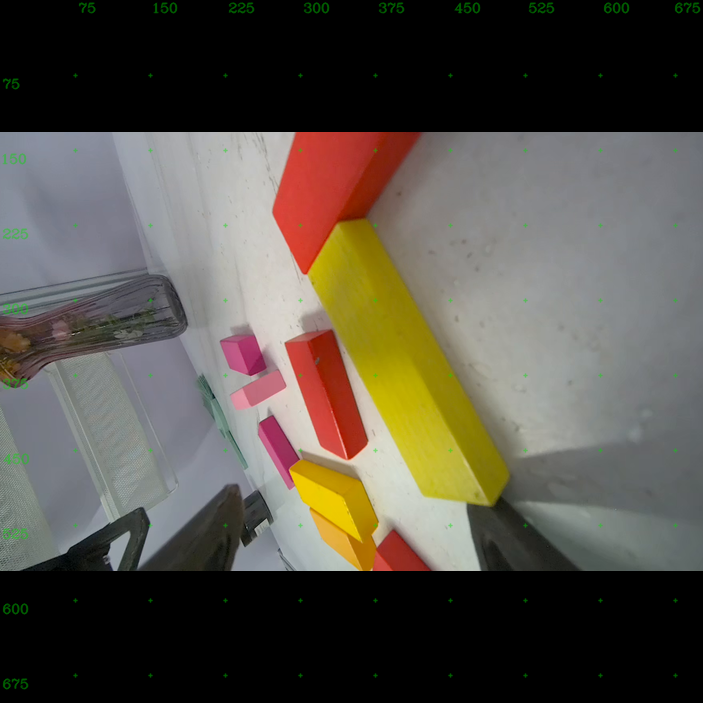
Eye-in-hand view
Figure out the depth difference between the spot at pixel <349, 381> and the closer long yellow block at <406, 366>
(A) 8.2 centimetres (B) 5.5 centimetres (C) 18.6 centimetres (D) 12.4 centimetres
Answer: B
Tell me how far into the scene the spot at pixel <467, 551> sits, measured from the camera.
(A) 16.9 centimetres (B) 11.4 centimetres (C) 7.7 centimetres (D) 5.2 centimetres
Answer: B
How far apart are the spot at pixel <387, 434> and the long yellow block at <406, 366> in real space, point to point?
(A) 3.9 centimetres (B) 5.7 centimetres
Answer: B
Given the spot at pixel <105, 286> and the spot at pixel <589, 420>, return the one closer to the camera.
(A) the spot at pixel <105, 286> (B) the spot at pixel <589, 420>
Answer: B
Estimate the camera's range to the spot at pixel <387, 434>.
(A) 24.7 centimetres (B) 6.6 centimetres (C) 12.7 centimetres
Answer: C
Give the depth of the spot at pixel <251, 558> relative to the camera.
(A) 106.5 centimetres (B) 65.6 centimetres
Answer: B
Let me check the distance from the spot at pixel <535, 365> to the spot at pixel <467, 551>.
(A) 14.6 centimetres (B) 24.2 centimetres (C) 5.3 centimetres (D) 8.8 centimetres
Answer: D
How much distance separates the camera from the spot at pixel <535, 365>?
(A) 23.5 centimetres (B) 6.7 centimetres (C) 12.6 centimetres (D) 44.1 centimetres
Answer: B
